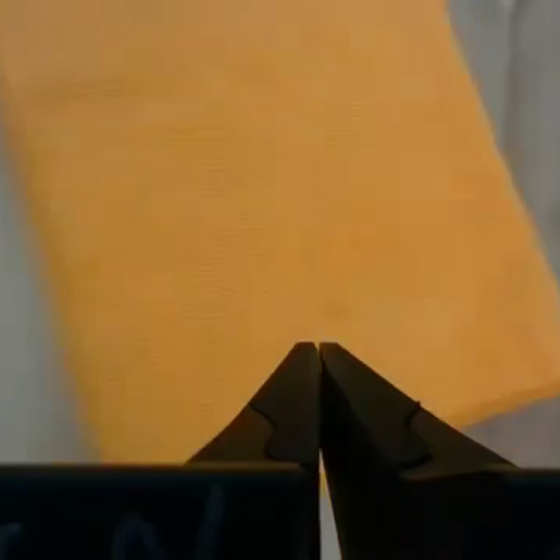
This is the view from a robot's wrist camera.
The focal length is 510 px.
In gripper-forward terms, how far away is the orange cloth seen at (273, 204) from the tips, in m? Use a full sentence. The approach depth from the fingertips to the orange cloth seen at (273, 204) is about 0.098 metres.
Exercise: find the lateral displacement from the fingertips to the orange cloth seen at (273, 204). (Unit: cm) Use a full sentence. Measured sideways from the fingers, the position of the orange cloth seen at (273, 204) is 1.3 centimetres left.
